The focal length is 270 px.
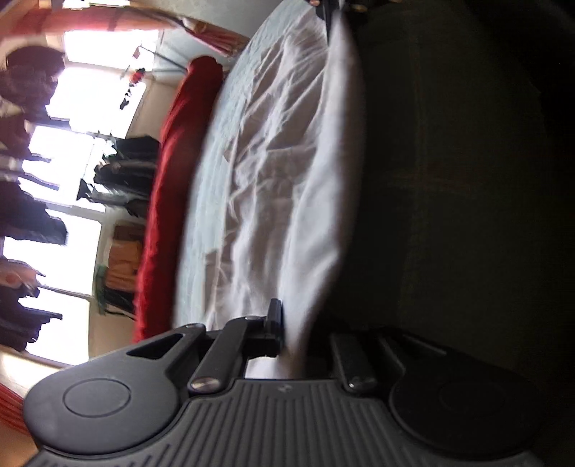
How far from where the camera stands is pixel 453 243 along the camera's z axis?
95 millimetres

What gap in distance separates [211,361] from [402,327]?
0.264 ft

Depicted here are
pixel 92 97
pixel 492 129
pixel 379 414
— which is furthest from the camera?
pixel 92 97

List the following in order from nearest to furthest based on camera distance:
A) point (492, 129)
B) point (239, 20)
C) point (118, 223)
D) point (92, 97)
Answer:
point (492, 129) < point (239, 20) < point (118, 223) < point (92, 97)

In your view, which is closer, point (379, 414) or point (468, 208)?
point (379, 414)

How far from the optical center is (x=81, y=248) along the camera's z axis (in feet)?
7.226

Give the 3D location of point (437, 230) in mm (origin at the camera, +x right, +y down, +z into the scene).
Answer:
(65, -5, 102)

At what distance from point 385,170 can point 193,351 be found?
0.121 meters

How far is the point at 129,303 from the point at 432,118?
7.242 ft

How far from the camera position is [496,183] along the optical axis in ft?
0.264

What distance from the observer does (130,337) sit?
91.62 inches

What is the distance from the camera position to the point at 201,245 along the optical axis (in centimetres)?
49.2

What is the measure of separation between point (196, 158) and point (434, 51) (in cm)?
81.9

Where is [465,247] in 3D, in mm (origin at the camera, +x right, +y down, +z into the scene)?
(72, 2, 90)

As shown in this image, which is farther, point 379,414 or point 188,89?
point 188,89

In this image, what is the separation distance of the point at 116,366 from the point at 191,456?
0.133ft

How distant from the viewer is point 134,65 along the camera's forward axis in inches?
85.31

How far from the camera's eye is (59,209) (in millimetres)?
2036

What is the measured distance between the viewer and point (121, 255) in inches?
69.68

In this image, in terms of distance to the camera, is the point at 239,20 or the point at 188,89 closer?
the point at 188,89

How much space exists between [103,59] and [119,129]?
1.094 metres

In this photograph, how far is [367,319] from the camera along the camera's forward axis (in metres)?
0.123

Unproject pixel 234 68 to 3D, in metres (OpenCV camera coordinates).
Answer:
(-0.154, -0.531, 0.687)
